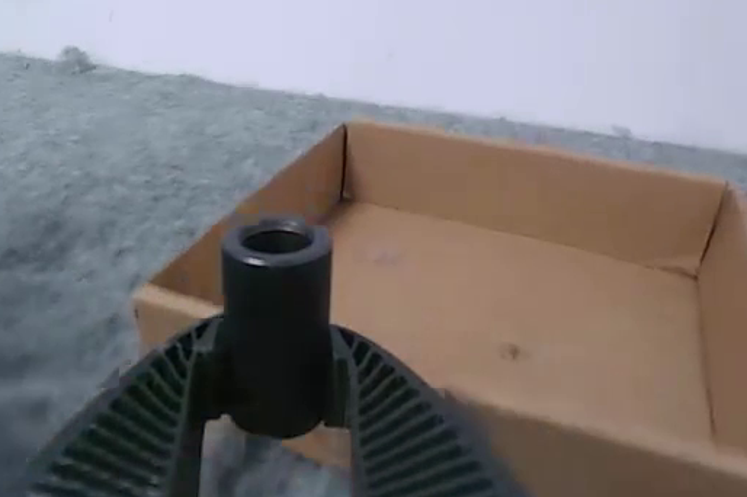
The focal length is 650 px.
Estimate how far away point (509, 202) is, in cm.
30.4
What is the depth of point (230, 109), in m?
0.49
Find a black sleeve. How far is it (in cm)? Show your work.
Location: (278, 324)
Opposite edges: (273, 217), (273, 436)
Size in the image = 436 - 217 = 219 px
Actual size ≈ 4.1 cm
Depth = focal length * actual size / size in the image = 650 * 4.1 / 219 = 12.2 cm
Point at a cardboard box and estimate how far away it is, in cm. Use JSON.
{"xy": [523, 334], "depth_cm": 25.4}
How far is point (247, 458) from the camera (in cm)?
18.8
